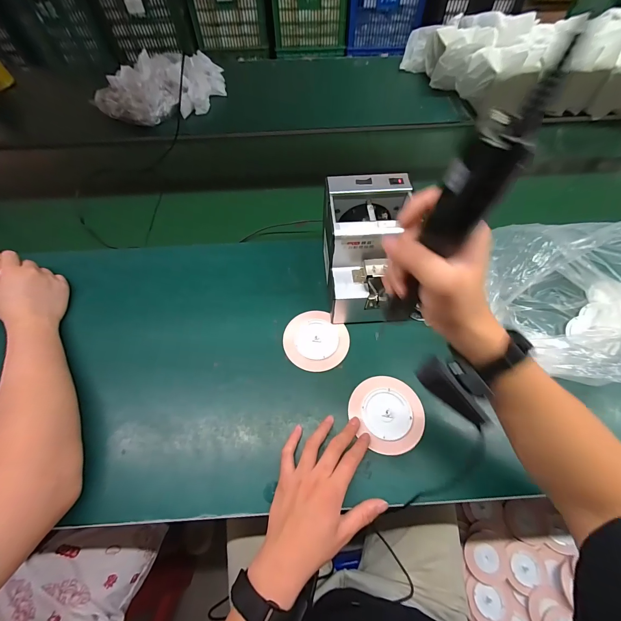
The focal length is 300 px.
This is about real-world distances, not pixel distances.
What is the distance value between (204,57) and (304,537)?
3.868 feet

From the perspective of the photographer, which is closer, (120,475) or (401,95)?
(120,475)

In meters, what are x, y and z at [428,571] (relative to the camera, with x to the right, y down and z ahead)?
(0.184, 0.405, 0.460)

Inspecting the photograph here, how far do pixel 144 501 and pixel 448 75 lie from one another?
3.785 ft

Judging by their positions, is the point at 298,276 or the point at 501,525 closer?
the point at 298,276

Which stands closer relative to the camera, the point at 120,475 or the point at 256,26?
the point at 120,475

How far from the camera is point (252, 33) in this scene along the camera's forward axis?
5.780 feet

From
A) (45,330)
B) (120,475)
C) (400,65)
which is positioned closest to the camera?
(120,475)

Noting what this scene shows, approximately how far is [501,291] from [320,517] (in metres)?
0.34

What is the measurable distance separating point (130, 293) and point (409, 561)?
630 millimetres

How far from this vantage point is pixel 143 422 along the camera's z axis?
411 mm

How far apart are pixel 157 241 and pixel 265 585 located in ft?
2.10

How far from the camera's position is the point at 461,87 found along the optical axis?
31.75 inches

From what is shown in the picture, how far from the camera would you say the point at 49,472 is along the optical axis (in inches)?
13.21

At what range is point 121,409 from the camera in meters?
0.41

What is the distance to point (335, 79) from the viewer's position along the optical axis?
0.98 m

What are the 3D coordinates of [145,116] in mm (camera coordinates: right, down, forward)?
(-418, -492, 751)

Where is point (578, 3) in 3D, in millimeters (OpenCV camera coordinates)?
(1128, -1293, 1247)

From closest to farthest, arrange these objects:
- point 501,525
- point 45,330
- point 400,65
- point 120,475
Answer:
point 120,475
point 45,330
point 501,525
point 400,65

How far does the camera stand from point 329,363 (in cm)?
44.9

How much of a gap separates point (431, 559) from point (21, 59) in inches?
106.84

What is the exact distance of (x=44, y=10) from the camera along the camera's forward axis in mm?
1455

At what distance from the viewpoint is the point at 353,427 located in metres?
0.39
